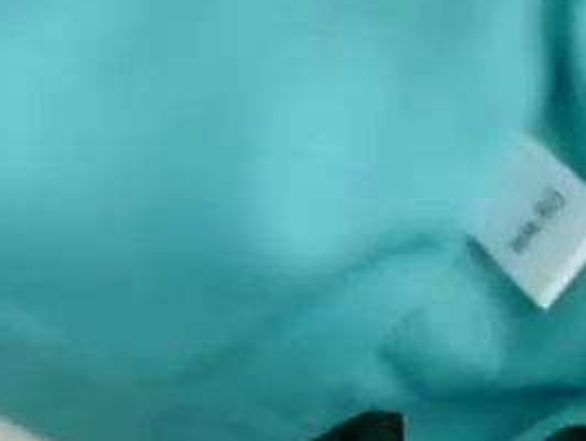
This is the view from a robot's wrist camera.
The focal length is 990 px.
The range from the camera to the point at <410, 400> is 0.136 m.
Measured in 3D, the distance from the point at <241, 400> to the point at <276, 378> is 0.006 m.
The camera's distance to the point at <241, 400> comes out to 0.140 m.
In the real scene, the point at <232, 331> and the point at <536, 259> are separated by 0.042 m, point to point.
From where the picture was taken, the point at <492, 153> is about 0.127 m away.
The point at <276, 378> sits 0.137 m from the camera.
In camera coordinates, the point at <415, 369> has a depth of 0.132 m.
